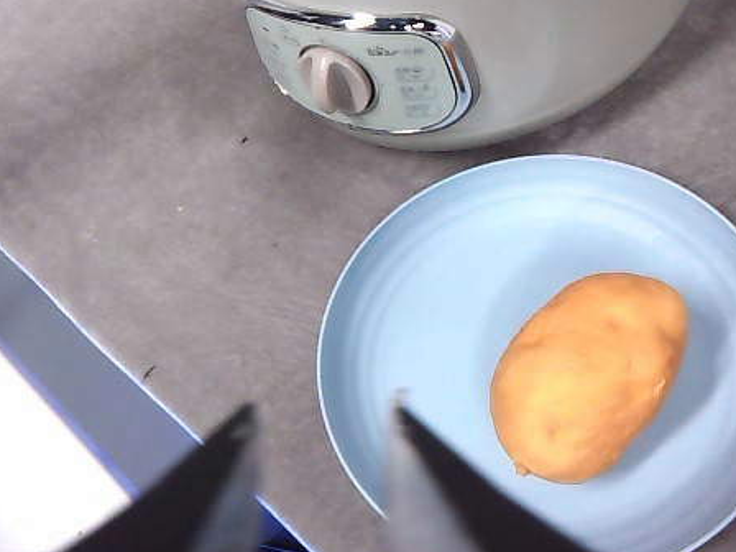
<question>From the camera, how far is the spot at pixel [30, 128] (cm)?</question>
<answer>It's 52.4 centimeters away.</answer>
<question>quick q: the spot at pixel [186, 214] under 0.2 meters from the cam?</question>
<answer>no</answer>
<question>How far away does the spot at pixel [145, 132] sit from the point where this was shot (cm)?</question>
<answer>About 49.1 centimeters.</answer>
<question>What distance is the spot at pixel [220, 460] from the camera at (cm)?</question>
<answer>It's 10.3 centimeters away.</answer>
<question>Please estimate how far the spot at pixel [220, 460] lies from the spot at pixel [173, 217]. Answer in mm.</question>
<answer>Just about 367 millimeters.</answer>
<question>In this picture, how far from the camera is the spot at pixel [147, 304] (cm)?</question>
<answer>Roughly 42.7 centimeters.</answer>
